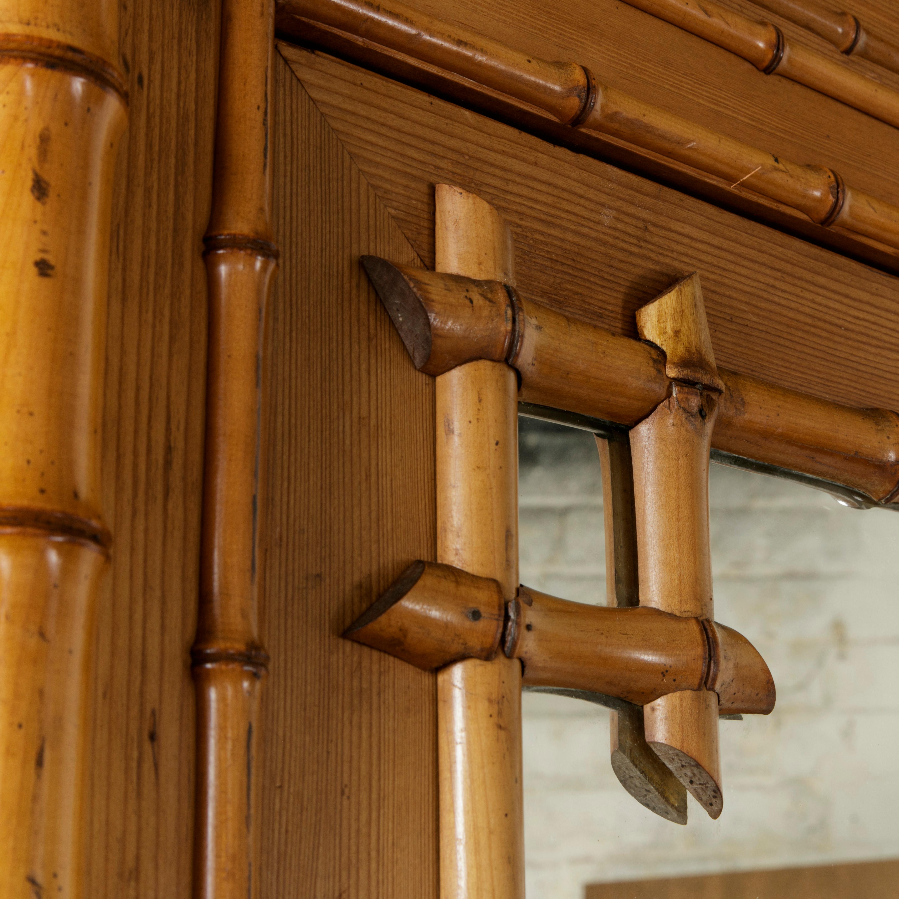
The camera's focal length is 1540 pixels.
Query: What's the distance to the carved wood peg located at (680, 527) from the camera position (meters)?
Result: Roughly 0.494m.
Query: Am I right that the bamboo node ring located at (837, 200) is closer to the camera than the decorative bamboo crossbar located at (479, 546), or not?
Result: no
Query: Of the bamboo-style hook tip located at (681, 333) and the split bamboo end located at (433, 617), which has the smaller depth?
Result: the split bamboo end
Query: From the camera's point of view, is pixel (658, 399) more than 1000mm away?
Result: no
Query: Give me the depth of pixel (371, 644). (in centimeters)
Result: 43.2cm from the camera.
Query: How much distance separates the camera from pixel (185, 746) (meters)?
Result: Its depth is about 0.397m.
